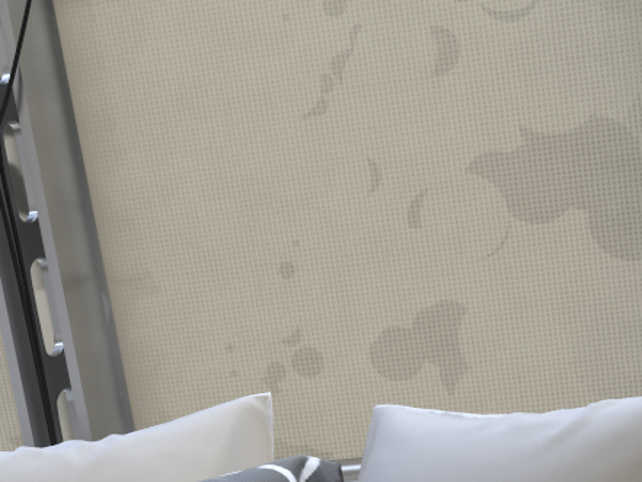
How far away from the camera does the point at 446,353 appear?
9.08 ft

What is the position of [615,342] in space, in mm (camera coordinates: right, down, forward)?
(622, 215, 2685)

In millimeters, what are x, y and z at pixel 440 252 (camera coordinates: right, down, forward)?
(254, 25, 2730)

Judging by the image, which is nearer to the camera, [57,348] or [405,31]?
[405,31]

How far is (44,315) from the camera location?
2988mm

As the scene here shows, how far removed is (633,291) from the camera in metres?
2.66

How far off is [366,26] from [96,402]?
997mm

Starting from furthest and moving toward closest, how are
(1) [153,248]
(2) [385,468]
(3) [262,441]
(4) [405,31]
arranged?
(1) [153,248]
(4) [405,31]
(3) [262,441]
(2) [385,468]

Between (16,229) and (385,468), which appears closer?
(385,468)

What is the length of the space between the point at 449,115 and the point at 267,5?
440 mm

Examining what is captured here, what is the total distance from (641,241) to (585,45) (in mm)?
417

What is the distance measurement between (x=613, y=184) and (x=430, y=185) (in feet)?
1.25

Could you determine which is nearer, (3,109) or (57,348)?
(3,109)

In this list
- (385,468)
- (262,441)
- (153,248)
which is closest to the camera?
(385,468)

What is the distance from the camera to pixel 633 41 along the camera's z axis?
2.57 metres

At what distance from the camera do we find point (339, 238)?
277 cm

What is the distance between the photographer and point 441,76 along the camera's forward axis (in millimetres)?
2664

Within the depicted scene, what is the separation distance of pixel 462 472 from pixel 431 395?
4.92ft

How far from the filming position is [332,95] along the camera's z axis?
2721 millimetres

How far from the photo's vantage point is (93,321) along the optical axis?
2.89 meters

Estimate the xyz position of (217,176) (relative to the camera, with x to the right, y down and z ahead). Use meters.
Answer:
(-0.22, -0.14, 2.80)

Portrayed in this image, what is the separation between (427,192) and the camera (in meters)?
2.71

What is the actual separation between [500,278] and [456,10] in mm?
562
